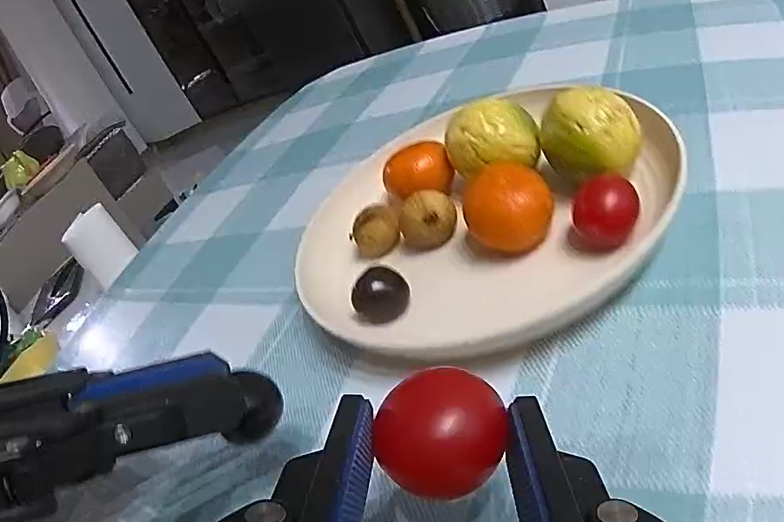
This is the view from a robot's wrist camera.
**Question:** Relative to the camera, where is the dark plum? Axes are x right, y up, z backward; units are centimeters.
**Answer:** (-2.5, -0.4, -23.3)

